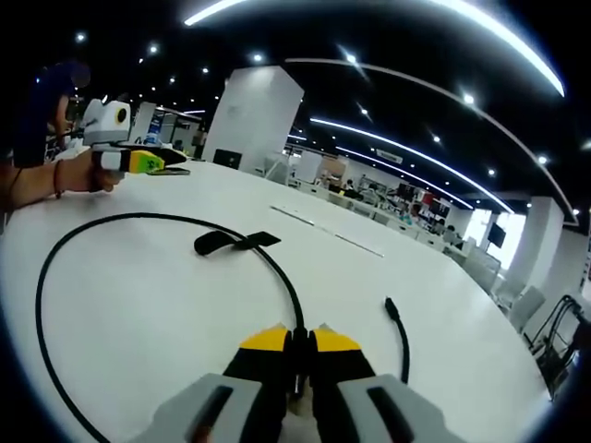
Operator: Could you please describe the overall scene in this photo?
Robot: A gripper is holding a cable over a tabletop in a large, open office space. Another hand-held device with coloured tips is visible at the left, with a person's hand beside it. Desks, chairs and people can be seen in the background under rows of ceiling lights.
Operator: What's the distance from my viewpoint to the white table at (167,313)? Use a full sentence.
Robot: The white table at (167,313) has a depth from the camera of 0.098 m.
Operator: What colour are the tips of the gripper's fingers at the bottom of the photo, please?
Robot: The tips of the gripper's fingers are yellow and black.
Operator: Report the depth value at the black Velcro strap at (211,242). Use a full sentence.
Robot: The black Velcro strap at (211,242) has a depth from the camera of 0.181 m.
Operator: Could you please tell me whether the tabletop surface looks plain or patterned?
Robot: Plain, with no pattern
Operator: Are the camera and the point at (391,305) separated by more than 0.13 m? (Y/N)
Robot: Y
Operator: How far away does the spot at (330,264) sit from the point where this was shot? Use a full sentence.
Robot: In camera coordinates, the spot at (330,264) has a depth of 0.263 m.
